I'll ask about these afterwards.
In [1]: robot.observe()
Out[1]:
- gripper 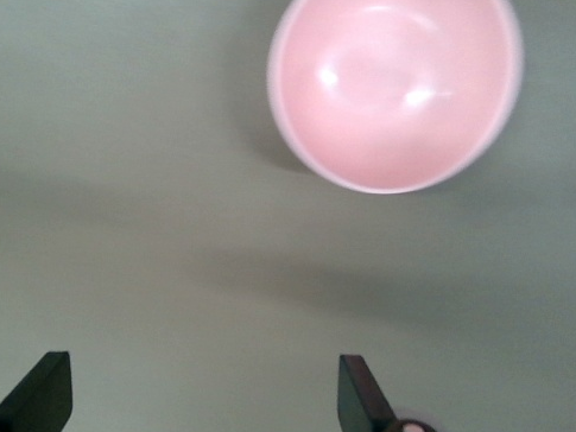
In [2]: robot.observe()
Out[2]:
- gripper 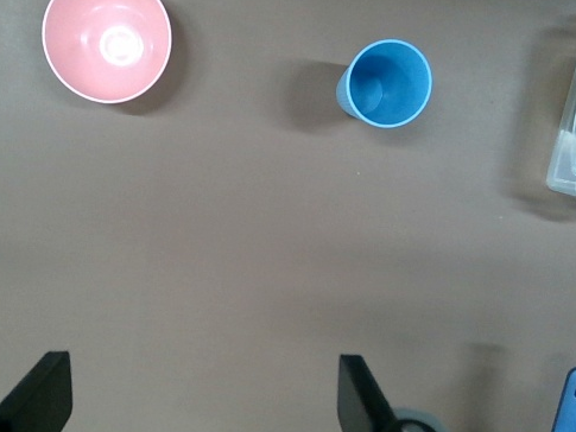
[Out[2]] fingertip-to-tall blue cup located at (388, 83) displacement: right 7 inches; up 6 inches; forward 15 inches
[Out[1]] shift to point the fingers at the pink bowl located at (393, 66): right 4 inches; up 5 inches
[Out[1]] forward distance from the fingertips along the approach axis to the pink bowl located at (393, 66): 6 inches
